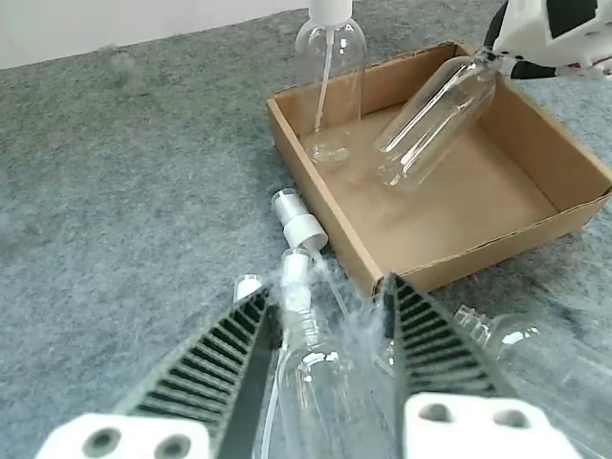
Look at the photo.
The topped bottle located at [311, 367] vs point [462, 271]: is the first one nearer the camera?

Yep

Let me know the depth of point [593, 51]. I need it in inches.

I'd estimate 9in.

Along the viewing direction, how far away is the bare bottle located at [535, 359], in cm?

22cm, roughly.

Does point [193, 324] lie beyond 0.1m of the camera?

Yep

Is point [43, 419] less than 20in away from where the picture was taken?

Yep

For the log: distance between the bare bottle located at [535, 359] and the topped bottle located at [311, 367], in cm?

The distance is about 12cm.

